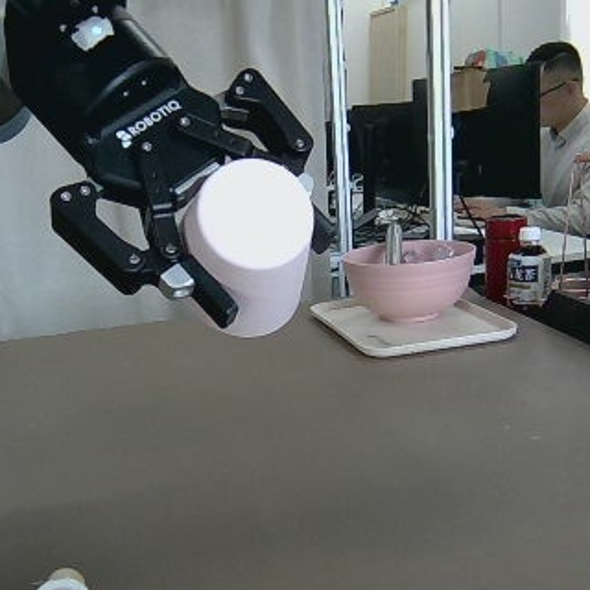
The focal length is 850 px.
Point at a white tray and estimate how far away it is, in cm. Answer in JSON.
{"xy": [467, 323], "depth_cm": 120.1}
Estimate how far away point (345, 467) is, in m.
0.794
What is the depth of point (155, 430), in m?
0.934
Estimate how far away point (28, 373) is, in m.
1.204
